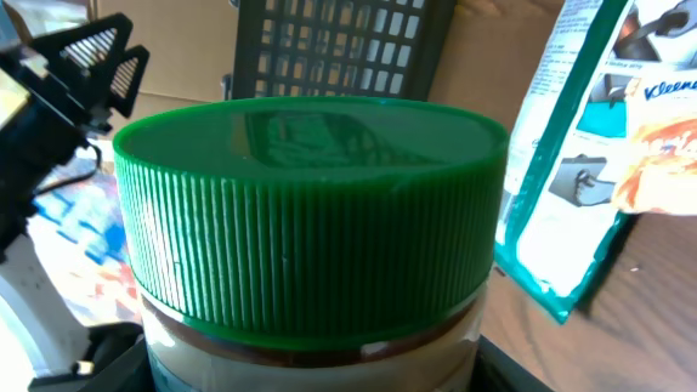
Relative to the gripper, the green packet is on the right.
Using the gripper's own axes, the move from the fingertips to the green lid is 0.1 cm to the right, 5.2 cm up and 2.7 cm back.
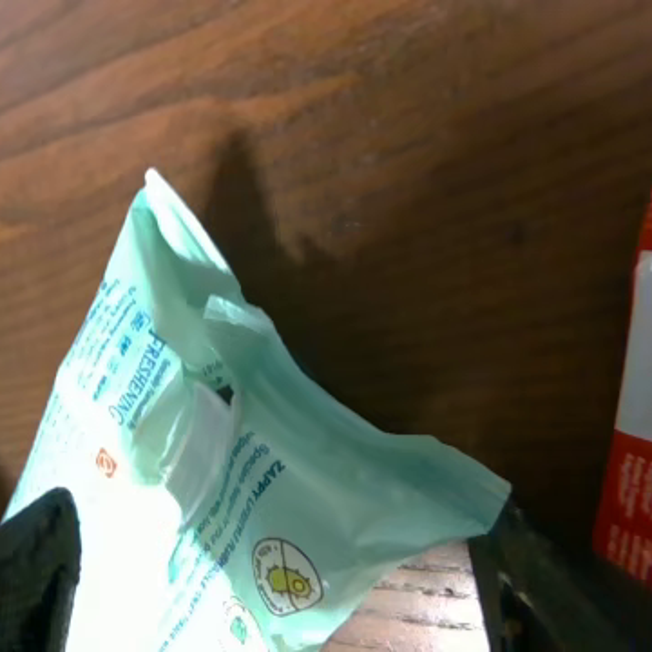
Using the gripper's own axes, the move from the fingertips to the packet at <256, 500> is 0.2 cm to the left, 0.5 cm up and 0.3 cm forward.
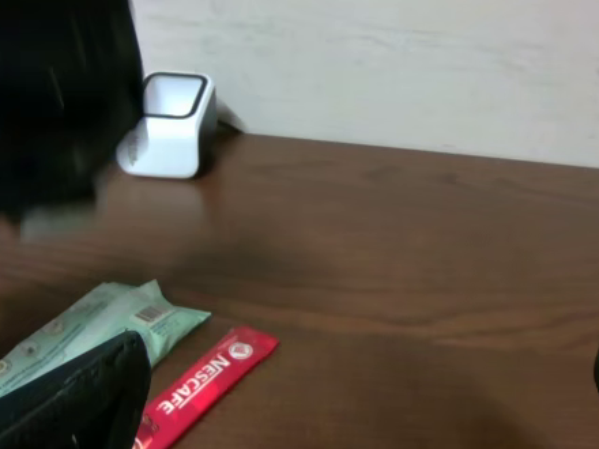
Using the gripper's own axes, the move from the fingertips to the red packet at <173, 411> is 10.8 cm to the left, 13.5 cm down and 10.4 cm forward.
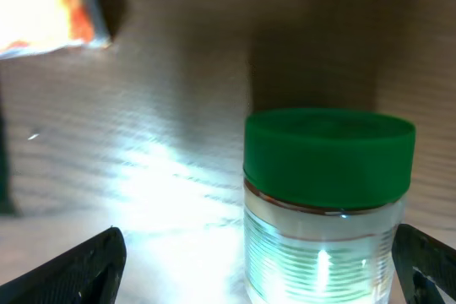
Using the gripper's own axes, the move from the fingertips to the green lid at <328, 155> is 2.5 cm to the right, 3.1 cm up and 1.1 cm forward.
